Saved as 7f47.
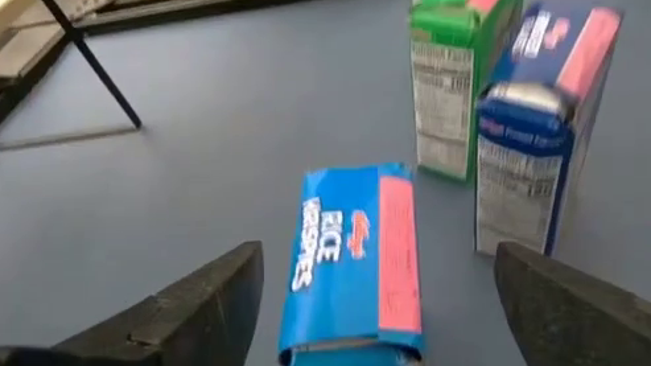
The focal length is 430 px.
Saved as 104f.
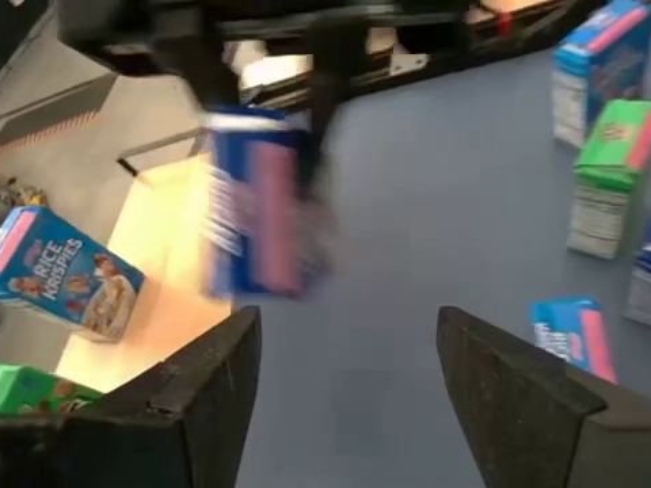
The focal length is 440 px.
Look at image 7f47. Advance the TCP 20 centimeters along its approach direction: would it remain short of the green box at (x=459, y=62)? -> No
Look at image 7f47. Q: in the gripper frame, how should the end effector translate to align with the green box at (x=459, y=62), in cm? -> Right 5.0 centimeters, up 4.0 centimeters
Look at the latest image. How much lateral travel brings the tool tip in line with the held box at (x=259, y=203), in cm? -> Left 3.1 centimeters
